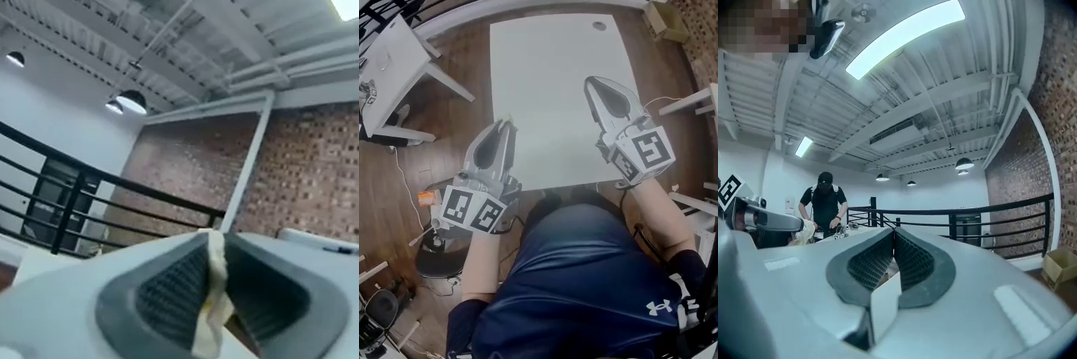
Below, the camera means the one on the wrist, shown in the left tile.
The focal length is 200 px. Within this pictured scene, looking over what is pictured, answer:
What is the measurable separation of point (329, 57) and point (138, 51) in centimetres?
270.0

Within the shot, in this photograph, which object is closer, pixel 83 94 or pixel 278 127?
pixel 278 127

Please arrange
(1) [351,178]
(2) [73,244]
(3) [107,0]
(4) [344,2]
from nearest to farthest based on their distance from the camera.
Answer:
(4) [344,2], (1) [351,178], (3) [107,0], (2) [73,244]

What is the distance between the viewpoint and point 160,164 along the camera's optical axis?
4.05 m

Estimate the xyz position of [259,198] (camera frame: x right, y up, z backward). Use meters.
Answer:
(0.789, -0.211, -1.910)

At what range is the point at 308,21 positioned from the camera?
122.7cm

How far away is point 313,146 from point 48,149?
7.150ft

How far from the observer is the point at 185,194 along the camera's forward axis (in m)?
3.00

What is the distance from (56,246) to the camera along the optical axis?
1.47 meters

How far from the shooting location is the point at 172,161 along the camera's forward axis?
367.5 cm

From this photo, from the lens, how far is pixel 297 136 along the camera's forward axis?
170.7cm

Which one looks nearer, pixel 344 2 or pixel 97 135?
pixel 344 2

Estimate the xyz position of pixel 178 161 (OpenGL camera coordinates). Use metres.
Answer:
(-0.013, 0.308, -3.480)

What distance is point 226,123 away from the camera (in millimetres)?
2730

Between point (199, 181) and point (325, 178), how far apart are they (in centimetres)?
168.6

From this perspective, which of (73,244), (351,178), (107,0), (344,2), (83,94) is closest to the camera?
(344,2)

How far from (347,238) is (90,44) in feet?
16.19

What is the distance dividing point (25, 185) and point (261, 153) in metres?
5.46

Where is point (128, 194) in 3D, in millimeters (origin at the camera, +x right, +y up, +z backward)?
(-1214, -379, -4830)

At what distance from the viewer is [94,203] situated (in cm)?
567.6

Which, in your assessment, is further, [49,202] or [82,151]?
[82,151]

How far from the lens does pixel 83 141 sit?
16.732ft

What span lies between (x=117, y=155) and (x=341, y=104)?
5.30 m
